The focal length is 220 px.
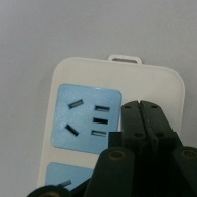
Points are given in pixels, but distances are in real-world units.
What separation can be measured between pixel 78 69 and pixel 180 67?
0.065 m

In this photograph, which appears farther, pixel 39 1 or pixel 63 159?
pixel 39 1

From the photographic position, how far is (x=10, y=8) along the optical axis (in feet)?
0.538

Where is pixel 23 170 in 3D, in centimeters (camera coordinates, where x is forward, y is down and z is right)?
(15.3, 4.9, -5.0)

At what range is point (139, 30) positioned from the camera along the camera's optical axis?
0.145 metres

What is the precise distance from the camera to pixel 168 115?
0.356ft

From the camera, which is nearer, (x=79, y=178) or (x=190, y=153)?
(x=190, y=153)

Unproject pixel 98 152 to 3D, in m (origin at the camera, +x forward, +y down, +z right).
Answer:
(0.114, 0.028, 0.000)

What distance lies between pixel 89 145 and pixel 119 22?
84mm

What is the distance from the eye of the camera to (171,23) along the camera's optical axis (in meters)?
0.141

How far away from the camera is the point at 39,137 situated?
0.153m

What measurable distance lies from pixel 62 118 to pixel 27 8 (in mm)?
90

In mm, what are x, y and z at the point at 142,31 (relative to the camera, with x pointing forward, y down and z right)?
(144, -44, 29)

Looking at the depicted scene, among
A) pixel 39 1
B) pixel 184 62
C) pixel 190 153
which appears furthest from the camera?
pixel 39 1

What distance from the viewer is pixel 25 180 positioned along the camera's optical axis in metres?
0.153

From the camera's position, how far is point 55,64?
0.505ft

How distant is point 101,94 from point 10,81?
7.7 centimetres

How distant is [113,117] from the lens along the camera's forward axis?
0.372 feet

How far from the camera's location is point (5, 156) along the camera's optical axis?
0.157 m

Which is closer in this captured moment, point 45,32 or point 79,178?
point 79,178

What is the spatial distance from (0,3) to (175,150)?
158mm

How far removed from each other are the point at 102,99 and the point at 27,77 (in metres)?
0.068

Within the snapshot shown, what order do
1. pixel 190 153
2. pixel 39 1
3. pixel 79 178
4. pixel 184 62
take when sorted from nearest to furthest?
pixel 190 153, pixel 79 178, pixel 184 62, pixel 39 1
